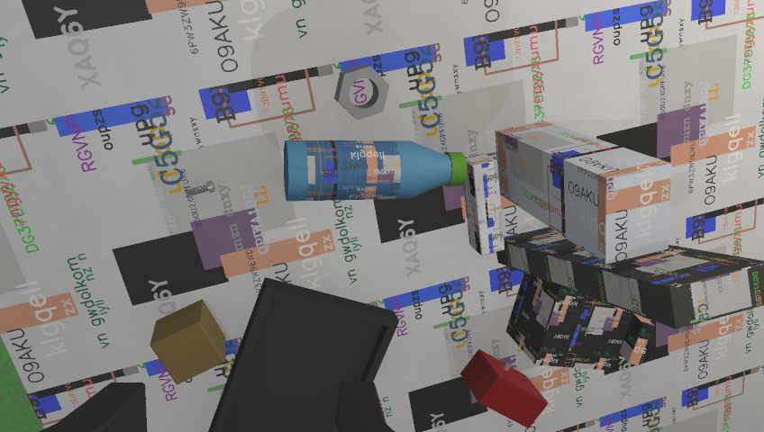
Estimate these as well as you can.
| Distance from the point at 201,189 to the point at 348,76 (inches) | 6 |
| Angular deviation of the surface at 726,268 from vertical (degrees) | 13 |
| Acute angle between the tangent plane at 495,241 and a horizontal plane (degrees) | 0 |
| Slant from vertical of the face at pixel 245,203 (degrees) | 90 |
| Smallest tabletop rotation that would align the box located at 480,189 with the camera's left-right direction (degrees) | 81 |
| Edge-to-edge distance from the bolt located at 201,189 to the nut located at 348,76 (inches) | 5 |
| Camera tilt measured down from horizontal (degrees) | 67 |
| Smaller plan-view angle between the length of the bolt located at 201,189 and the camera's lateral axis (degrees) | 13 |
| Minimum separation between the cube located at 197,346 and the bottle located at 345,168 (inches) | 5 |
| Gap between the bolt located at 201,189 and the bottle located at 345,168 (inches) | 2 |
